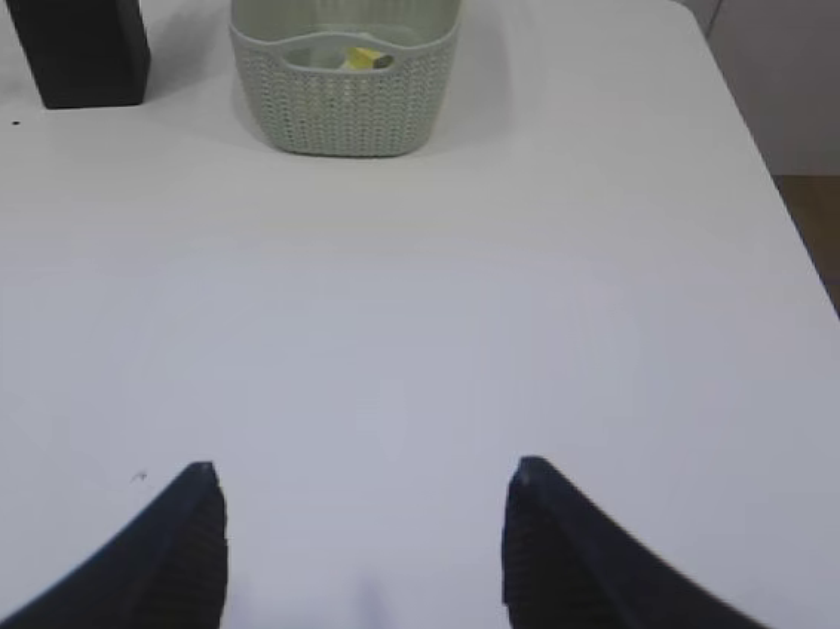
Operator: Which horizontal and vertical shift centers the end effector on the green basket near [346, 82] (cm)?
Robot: left 0.2 centimeters / up 2.4 centimeters
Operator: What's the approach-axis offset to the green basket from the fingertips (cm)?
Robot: ~38.8 centimeters
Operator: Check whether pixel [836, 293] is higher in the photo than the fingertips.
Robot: yes
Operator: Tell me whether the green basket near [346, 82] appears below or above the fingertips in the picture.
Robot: above
